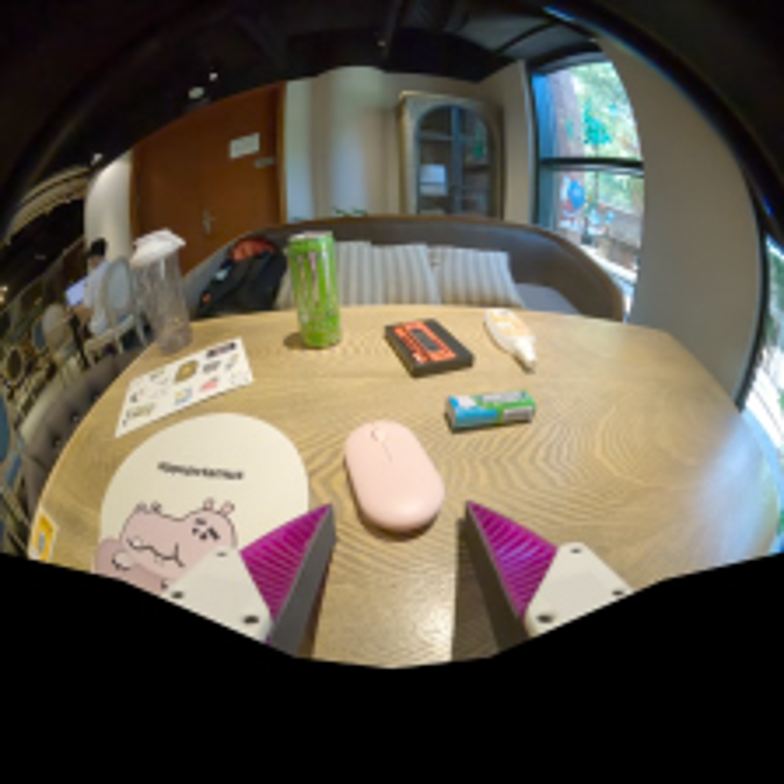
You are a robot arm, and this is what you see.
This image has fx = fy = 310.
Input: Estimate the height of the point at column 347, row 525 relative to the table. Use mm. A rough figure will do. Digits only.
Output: 0
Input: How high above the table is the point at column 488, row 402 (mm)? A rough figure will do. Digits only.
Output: 23
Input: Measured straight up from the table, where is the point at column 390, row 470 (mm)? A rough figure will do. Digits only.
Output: 19
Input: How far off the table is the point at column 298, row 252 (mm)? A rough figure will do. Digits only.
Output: 132
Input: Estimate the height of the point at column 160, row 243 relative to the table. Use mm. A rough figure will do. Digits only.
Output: 190
